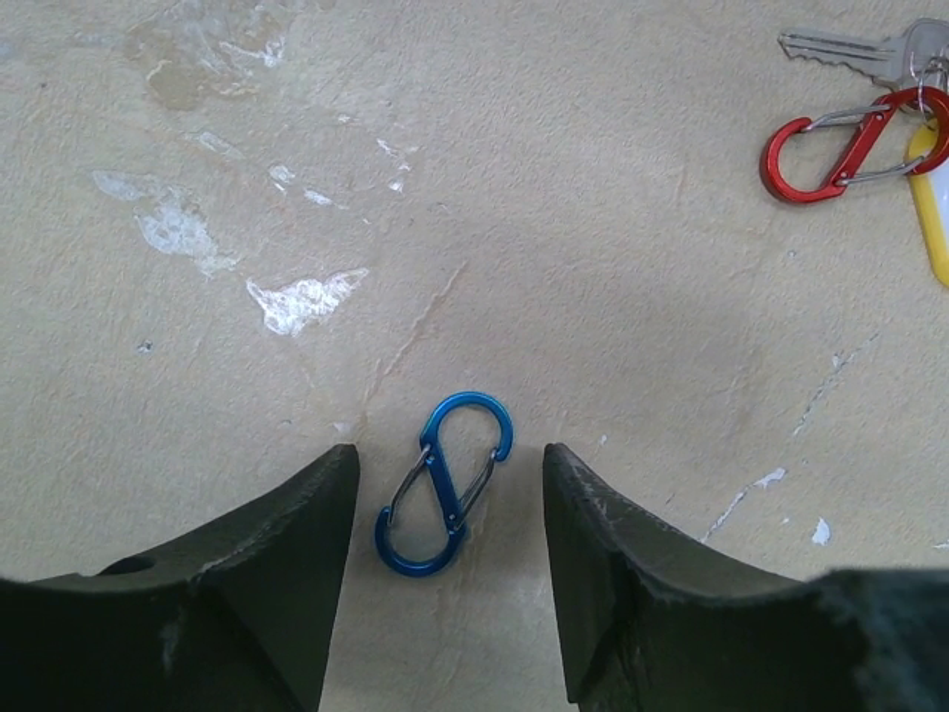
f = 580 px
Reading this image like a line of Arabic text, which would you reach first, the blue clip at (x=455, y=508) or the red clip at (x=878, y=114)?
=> the red clip
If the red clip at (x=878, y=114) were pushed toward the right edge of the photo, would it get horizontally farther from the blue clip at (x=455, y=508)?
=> yes
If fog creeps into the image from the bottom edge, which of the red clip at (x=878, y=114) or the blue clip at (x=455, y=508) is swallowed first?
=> the blue clip
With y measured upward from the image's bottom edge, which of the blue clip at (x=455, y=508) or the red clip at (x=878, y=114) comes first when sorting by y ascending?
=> the blue clip
